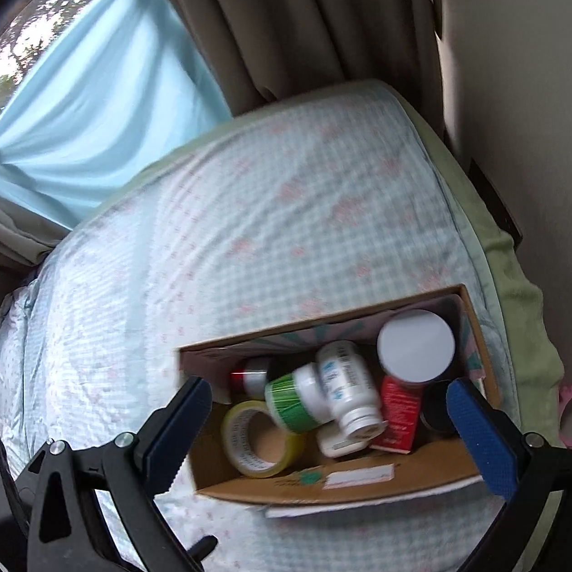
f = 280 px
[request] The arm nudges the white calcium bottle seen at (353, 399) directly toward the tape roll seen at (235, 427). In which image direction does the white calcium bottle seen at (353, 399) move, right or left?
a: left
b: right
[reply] a: left
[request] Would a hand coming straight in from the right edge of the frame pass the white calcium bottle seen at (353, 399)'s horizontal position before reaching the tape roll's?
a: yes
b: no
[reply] a: yes
